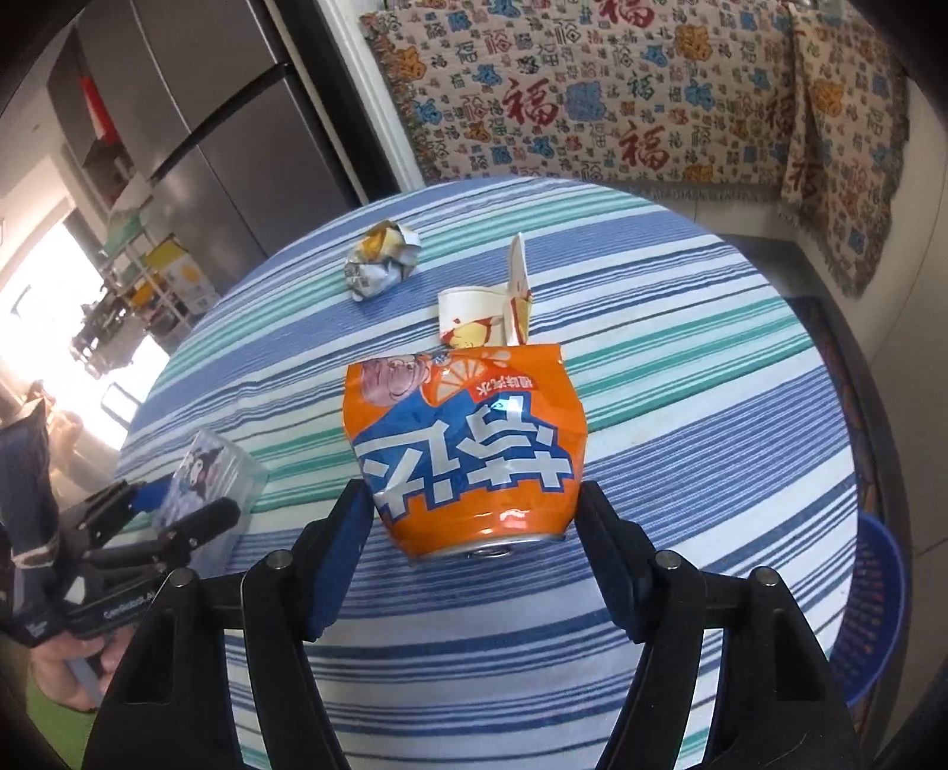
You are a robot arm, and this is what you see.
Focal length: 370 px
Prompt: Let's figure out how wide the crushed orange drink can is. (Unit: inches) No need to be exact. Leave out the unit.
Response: 3

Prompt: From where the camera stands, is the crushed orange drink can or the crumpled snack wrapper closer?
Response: crushed orange drink can

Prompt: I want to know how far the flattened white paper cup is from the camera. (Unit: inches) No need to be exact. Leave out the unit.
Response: 9

